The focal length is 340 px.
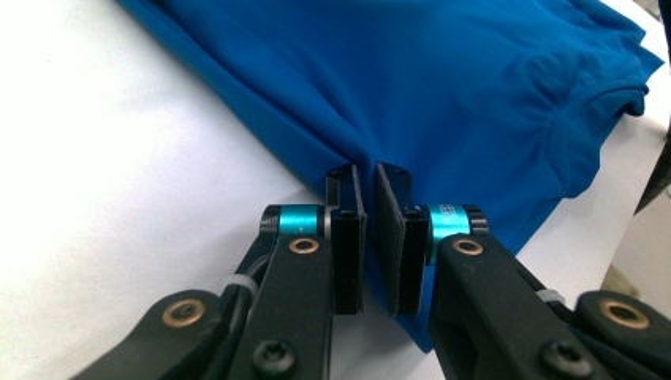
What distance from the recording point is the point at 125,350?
0.162ft

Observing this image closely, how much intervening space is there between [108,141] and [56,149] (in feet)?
0.040

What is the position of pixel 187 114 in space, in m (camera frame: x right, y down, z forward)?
(-0.049, -0.025, 0.112)

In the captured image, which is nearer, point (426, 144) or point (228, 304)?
point (228, 304)

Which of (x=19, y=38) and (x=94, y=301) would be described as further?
(x=19, y=38)

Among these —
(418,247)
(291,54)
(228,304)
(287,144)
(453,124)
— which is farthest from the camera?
(453,124)

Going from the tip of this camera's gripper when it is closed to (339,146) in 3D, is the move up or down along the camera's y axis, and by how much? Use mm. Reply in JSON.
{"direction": "up", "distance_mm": 21}

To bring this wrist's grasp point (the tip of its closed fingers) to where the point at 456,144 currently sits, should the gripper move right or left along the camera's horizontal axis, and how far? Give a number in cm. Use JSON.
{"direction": "right", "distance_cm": 4.2}

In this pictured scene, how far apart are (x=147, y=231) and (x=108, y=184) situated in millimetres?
17

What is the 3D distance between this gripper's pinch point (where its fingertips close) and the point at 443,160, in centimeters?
4.5

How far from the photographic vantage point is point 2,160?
87 mm

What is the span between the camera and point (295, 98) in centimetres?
11.1

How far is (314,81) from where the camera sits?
12.6 cm

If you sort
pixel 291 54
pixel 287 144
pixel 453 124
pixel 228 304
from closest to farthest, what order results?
1. pixel 228 304
2. pixel 287 144
3. pixel 291 54
4. pixel 453 124

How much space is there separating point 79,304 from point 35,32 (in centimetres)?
8.9

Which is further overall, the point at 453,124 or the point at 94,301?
the point at 453,124

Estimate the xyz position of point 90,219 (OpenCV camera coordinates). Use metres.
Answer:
(-0.063, 0.007, 0.088)

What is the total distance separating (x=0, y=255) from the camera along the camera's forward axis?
0.078m

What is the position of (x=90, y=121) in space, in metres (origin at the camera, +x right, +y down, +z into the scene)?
(-0.072, -0.020, 0.100)

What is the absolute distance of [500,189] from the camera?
0.143m

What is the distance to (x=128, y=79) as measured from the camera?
0.111 meters

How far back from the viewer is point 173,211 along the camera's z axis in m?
0.096

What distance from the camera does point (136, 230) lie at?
0.090 metres

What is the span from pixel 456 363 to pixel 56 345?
0.086 m

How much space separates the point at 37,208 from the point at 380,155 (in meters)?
0.098

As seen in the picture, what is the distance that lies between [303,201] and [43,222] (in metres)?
0.064

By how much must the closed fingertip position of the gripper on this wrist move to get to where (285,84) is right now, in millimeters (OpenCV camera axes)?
(-26, -42, 0)
